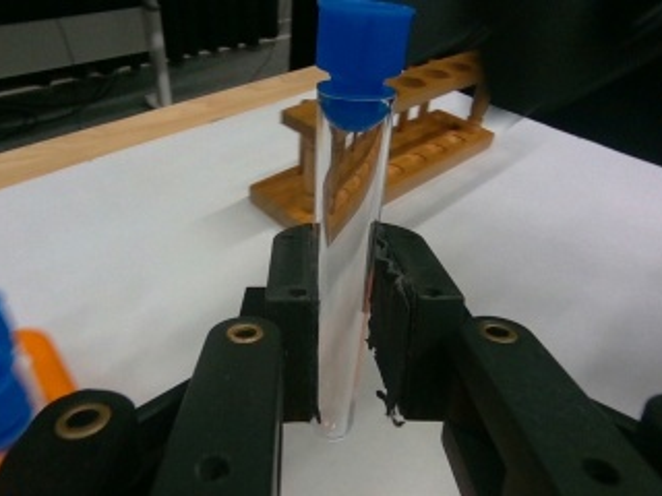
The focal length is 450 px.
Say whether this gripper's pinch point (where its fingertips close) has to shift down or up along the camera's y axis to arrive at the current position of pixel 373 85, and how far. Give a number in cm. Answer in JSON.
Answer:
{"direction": "up", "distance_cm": 3.3}

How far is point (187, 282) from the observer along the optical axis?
27.2cm

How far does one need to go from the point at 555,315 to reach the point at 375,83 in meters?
0.26

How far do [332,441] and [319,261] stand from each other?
15.0cm

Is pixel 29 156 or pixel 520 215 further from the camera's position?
pixel 29 156

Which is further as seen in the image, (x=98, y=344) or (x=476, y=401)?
(x=98, y=344)

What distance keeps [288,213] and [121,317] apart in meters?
0.13

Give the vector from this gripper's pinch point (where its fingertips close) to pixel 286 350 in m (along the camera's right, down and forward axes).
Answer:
(-0.010, 0.011, -0.034)

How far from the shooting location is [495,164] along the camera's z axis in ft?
1.39

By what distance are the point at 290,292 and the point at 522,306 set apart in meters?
0.24

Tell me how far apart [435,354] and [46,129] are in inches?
76.95

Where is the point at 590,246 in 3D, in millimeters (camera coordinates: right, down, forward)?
(189, -1, 340)

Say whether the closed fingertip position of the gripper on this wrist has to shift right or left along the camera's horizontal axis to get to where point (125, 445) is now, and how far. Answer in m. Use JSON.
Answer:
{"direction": "left", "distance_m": 0.028}

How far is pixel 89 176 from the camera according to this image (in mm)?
346

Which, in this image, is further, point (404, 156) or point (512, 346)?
point (404, 156)

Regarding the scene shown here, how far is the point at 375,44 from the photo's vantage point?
0.219 ft

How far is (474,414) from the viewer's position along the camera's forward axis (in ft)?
0.24

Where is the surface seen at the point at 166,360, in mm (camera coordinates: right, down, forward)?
(-86, 59, 229)

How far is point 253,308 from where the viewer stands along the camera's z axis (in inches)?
3.43

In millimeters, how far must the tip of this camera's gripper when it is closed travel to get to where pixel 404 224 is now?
232

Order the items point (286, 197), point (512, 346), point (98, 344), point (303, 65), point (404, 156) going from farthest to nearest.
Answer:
point (303, 65) > point (404, 156) > point (286, 197) > point (98, 344) > point (512, 346)

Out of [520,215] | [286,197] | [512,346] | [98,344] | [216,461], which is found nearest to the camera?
[216,461]

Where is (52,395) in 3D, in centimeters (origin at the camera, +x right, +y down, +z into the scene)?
(-10.2, 5.4, 15.7)

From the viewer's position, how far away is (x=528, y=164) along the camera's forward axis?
428 millimetres

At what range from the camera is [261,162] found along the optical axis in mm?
387

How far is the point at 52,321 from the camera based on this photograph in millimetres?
239
